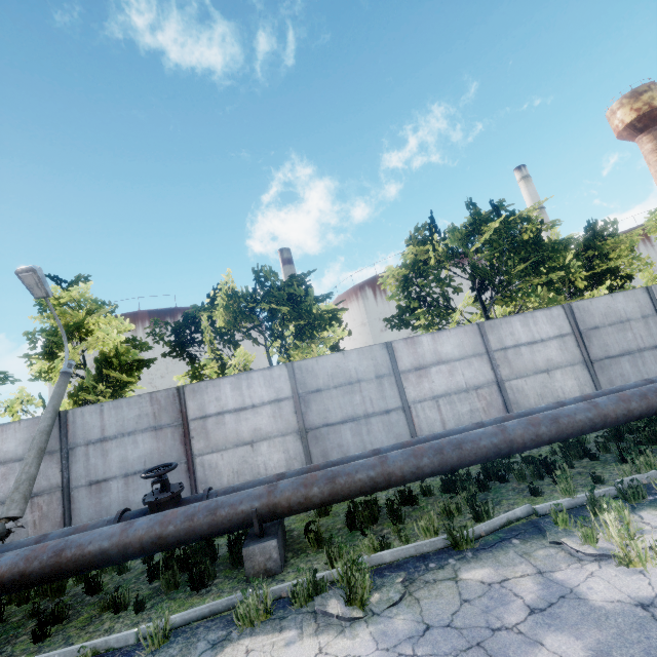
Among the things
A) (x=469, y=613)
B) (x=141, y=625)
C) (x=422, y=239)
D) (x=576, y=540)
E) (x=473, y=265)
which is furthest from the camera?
(x=422, y=239)

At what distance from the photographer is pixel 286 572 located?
5.27 meters

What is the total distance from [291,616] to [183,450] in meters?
5.36

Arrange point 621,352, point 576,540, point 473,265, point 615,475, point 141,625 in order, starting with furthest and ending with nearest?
point 473,265
point 621,352
point 615,475
point 141,625
point 576,540

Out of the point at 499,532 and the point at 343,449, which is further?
the point at 343,449

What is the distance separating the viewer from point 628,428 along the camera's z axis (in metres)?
8.20

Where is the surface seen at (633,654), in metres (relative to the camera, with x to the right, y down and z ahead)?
(2.41, 2.58, 2.60)

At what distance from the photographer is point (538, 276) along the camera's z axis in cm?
1221

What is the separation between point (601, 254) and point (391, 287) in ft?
29.4

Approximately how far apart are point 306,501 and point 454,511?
8.77 ft

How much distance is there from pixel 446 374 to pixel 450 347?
80 centimetres

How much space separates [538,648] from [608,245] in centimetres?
1657

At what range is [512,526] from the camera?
505 cm

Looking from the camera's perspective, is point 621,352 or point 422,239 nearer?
point 621,352

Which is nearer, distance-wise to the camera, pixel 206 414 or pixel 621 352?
pixel 206 414

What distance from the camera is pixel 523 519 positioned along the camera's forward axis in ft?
17.0

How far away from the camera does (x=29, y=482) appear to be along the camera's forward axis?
22.7ft

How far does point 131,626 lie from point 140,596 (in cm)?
101

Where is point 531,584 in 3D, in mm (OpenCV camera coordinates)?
(2261, 2857, 3664)

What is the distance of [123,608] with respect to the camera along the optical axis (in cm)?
526

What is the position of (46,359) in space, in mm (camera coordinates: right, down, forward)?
(-11111, 1235, 12953)

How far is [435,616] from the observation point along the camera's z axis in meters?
3.52

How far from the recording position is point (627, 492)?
4914 millimetres
